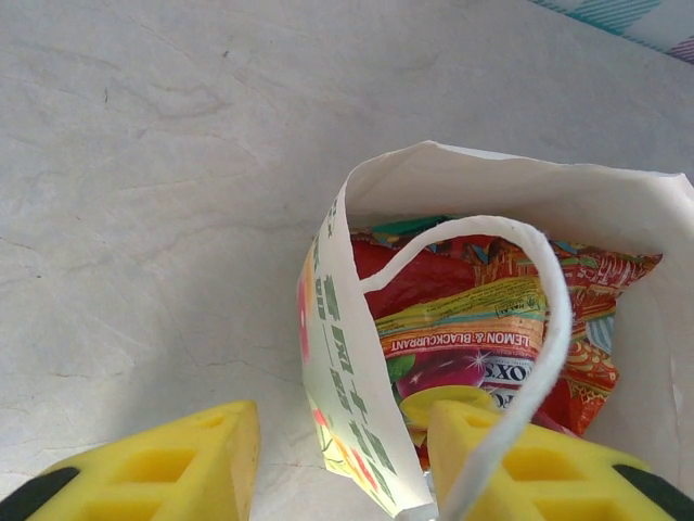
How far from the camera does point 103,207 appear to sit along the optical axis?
0.349m

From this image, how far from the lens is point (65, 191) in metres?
0.342

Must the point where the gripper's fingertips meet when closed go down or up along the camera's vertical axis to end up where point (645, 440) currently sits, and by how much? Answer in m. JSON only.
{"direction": "down", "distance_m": 0.065}

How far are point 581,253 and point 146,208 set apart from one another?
32.5 cm

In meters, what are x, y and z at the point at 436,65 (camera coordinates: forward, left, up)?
(0.474, -0.107, 0.219)

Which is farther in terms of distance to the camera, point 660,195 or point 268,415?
point 268,415

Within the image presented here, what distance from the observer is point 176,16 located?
1.287 feet

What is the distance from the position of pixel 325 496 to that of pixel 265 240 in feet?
0.757

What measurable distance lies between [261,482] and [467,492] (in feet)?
1.096

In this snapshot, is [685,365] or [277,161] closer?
[685,365]

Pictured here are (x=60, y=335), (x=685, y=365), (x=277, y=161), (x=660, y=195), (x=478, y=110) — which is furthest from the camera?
(x=478, y=110)

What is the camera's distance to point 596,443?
261 millimetres

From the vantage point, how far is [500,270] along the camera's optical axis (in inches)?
9.61

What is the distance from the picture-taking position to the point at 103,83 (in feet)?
1.193

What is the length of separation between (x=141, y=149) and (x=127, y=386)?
198mm

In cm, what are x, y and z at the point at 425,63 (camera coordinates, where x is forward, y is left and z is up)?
(47.0, -9.4, 22.0)

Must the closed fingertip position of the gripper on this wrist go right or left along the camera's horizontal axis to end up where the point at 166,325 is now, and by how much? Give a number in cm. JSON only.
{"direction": "left", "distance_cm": 14.5}

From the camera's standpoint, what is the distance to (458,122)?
1.546 ft

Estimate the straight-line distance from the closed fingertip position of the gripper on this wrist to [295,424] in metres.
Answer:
0.299

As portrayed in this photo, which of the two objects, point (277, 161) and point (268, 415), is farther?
point (277, 161)

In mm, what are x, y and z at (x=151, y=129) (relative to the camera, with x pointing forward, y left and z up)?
(370, 166, 116)

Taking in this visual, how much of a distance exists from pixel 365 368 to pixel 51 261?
29.7 cm

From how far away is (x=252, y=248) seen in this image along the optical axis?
381 millimetres

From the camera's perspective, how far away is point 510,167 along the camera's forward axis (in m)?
0.167

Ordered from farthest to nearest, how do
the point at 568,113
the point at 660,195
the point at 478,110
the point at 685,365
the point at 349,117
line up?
1. the point at 568,113
2. the point at 478,110
3. the point at 349,117
4. the point at 685,365
5. the point at 660,195

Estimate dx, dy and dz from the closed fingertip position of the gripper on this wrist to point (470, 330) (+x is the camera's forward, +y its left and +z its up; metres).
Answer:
(0.116, -0.063, 0.002)

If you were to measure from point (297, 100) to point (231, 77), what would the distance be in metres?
0.065
